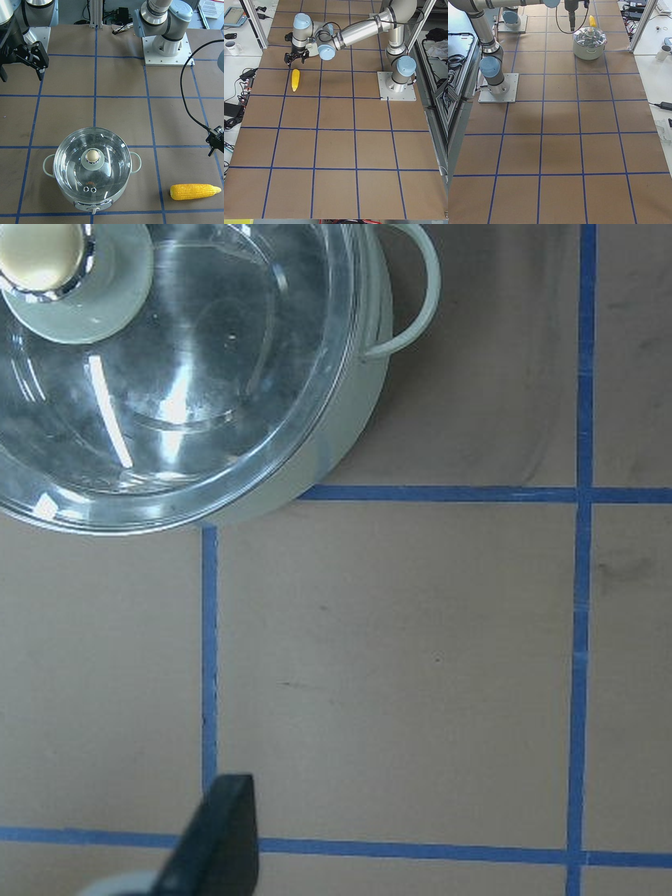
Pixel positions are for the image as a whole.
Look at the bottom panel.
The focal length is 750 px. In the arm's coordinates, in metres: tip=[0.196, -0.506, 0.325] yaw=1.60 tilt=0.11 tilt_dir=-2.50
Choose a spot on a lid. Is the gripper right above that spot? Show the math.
Lid: pixel (209, 364)
Going straight down, the gripper lands at: (474, 597)
Error right in the image ≈ -0.152 m
Error up in the image ≈ 0.143 m
Image right, in the arm's axes = (cos(yaw), sin(yaw)) = (cos(1.60), sin(1.60)) = (-0.029, 1.000)
Image up, in the arm's axes = (-sin(yaw), cos(yaw)) = (-1.000, -0.029)
Move = error right × image right + error up × image up = -0.152 × (-0.029, 1.000) + 0.143 × (-1.000, -0.029) = (-0.139, -0.156) m
Goal = tip + move = (0.196, -0.506) + (-0.139, -0.156) = (0.057, -0.662) m
Distance to move = √((-0.139)² + (-0.156)²) = 0.209 m
Lined up (within 0.02 m)? 0.209 ≥ 0.02, so no
